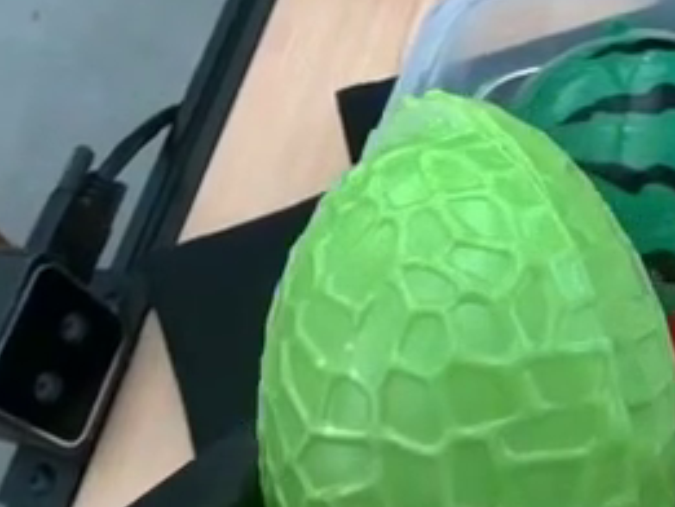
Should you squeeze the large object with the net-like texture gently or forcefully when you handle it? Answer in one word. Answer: Gently
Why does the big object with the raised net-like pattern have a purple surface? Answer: It isn't purple; its surface is bright green.
Distance from pixel (381, 148) to the striped dark green ball at (658, 120)? Answer: 8.0 cm
depth of the striped dark green ball at (658, 120) Answer: 15.0 cm
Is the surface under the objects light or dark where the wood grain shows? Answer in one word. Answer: Light
